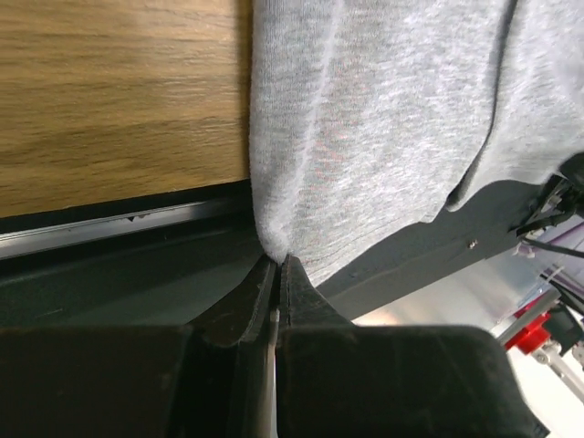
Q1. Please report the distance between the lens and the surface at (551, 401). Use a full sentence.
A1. The depth of the surface at (551, 401) is 128 cm.

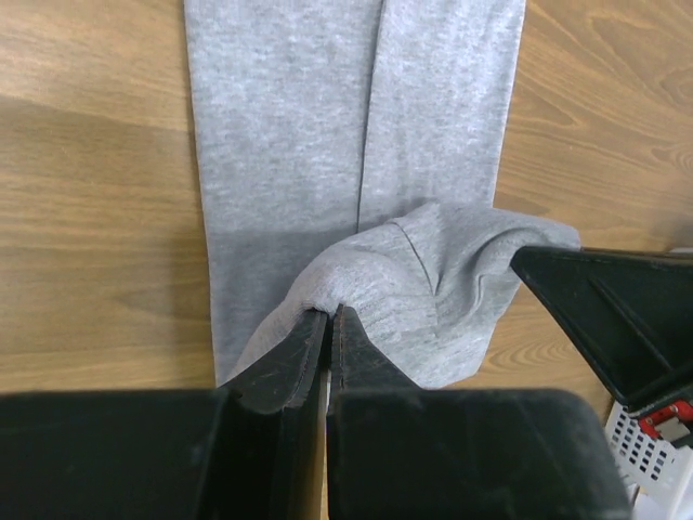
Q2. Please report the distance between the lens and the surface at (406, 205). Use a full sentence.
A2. The depth of the surface at (406, 205) is 26 cm.

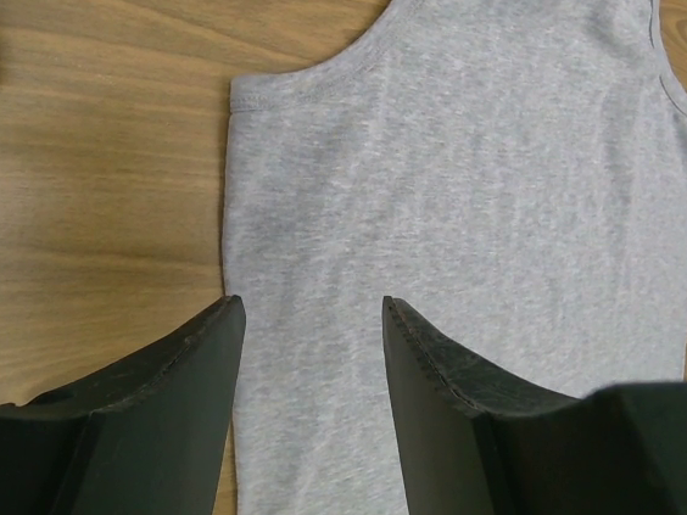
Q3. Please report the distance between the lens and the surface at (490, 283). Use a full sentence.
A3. The depth of the surface at (490, 283) is 31 cm.

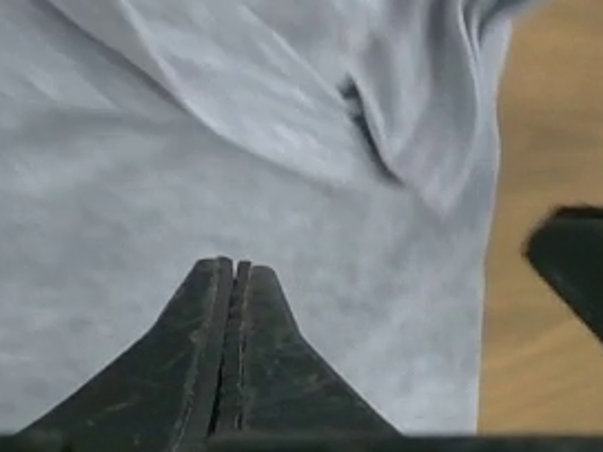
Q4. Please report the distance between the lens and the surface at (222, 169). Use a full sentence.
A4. The depth of the surface at (222, 169) is 24 cm.

